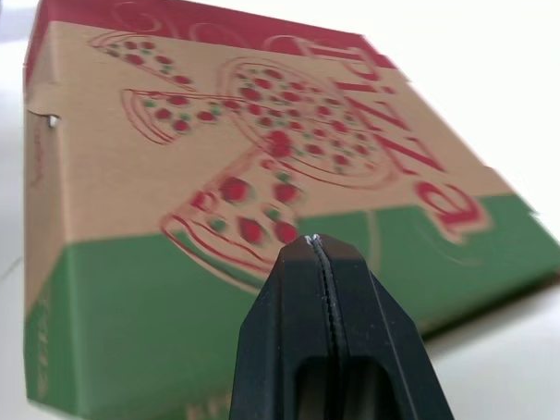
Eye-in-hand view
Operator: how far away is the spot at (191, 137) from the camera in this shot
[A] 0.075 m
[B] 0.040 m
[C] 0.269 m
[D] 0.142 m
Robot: D
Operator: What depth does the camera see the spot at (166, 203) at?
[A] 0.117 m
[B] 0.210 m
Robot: A
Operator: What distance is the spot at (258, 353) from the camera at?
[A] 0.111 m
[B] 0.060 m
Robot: B
